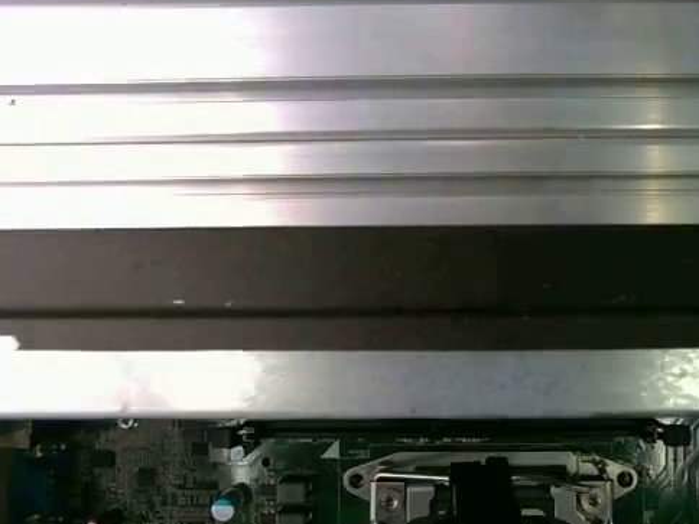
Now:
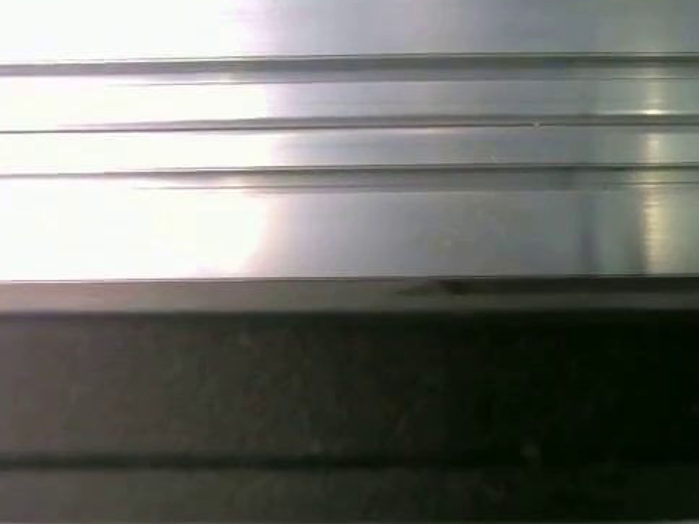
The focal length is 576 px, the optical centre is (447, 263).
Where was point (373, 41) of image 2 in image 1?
[422, 62]
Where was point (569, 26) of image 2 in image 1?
[596, 50]
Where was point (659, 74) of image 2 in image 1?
[675, 92]
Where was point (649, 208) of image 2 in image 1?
[666, 211]
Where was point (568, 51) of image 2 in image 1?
[594, 72]
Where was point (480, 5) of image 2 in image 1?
[517, 31]
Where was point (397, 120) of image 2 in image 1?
[442, 132]
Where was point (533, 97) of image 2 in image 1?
[563, 112]
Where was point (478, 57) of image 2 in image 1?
[515, 76]
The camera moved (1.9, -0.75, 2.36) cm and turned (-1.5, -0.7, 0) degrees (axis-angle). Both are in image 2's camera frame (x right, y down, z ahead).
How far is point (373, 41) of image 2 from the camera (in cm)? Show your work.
Match in image 1: (422, 62)
Lens distortion: small
Without the rotation = (422, 62) rotated by (1.5, 0.7, 0) degrees = (429, 45)
Parallax in x = 429 - 373 = 56 px
Pixels from centre = 429 - 447 = -18 px
Depth = (focal length · move right - pixels from centre · move ahead) / parallax = (576 · 1.9 - (-18) · 2.36) / 56 = (1094.4 - (-42.48)) / 56 = 1136.88 / 56 = 20.3 cm
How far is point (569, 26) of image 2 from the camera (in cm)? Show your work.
Match in image 1: (596, 50)
Lens distortion: small
Without the rotation = (596, 50) rotated by (1.5, 0.7, 0) degrees = (605, 32)
Parallax in x = 605 - 569 = 36 px
Pixels from centre = 605 - 447 = 158 px
Depth = (focal length · move right - pixels from centre · move ahead) / parallax = (576 · 1.9 - 158 · 2.36) / 36 = (1094.4 - 372.88) / 36 = 721.52 / 36 = 20.0 cm
